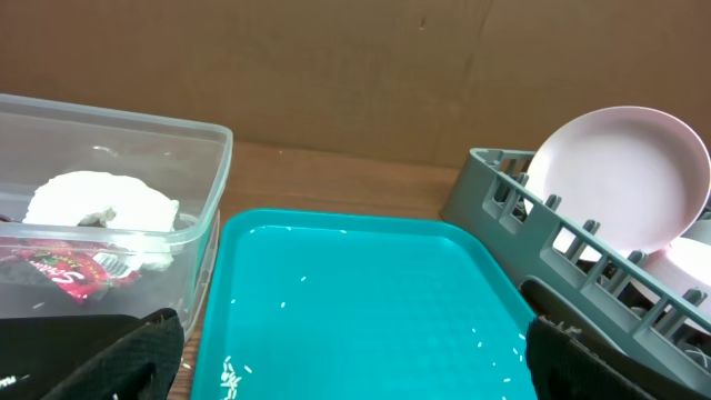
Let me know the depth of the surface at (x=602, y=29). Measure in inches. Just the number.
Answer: 23.6
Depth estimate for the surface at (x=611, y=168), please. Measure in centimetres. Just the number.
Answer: 42.4
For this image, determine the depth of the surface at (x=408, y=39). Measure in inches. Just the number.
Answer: 21.7
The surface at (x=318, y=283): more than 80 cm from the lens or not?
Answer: no
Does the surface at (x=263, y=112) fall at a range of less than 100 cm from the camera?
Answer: yes
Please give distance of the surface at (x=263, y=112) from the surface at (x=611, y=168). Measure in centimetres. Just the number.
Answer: 48.5
